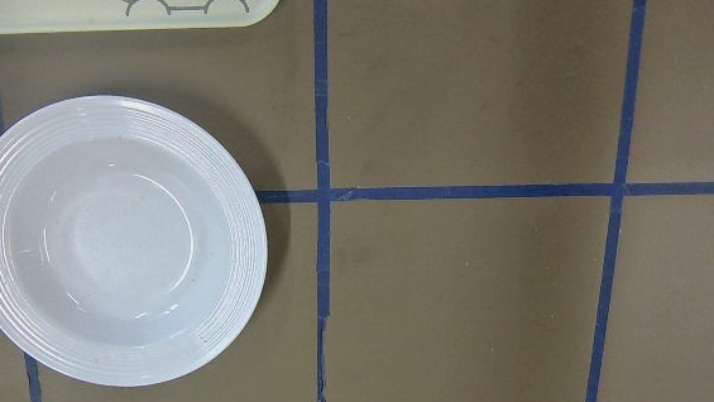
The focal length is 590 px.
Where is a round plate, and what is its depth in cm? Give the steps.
Position in the image: (116, 242)
Edge pixels: (114, 96), (114, 384)
Span in the image = 384 - 96 = 288 px
True span ≈ 22.2 cm
Distance from the camera = focal length · true span / span in the image = 590 · 22.2 / 288 = 45.5 cm
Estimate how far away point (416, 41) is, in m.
0.43
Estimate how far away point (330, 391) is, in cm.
51.2
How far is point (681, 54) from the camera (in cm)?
44.5
